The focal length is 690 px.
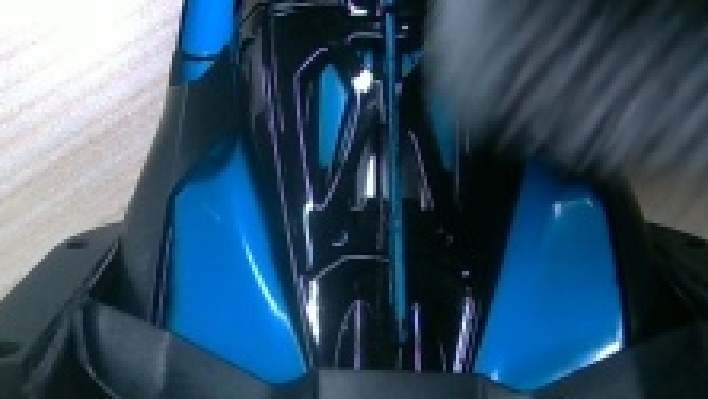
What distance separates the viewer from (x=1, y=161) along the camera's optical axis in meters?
0.121

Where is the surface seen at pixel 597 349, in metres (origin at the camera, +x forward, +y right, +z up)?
(0.071, 0.025, -0.015)

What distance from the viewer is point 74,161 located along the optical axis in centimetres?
12.1

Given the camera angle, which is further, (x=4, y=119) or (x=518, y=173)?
(x=4, y=119)

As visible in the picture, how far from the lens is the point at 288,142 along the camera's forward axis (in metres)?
0.081

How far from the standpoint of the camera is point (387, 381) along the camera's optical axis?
0.065 metres

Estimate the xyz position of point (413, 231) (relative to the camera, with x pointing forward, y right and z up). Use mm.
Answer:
(76, 6, -4)

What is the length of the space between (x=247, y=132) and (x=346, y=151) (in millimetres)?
13

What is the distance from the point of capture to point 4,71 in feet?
0.431

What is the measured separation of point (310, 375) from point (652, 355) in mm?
33

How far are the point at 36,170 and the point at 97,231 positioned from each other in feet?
0.139

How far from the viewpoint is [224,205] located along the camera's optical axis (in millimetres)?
78

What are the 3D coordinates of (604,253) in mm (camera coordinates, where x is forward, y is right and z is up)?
(77, 27, -6)

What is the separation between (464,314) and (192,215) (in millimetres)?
31

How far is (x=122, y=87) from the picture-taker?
13.1 cm

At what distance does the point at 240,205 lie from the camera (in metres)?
0.078

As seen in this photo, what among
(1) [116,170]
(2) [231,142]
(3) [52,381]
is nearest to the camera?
(3) [52,381]

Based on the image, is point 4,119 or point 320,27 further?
point 4,119

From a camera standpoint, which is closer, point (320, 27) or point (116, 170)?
point (320, 27)

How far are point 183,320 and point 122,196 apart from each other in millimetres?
55

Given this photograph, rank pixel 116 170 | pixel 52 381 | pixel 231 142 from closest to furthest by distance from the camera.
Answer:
1. pixel 52 381
2. pixel 231 142
3. pixel 116 170

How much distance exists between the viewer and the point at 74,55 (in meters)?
0.134
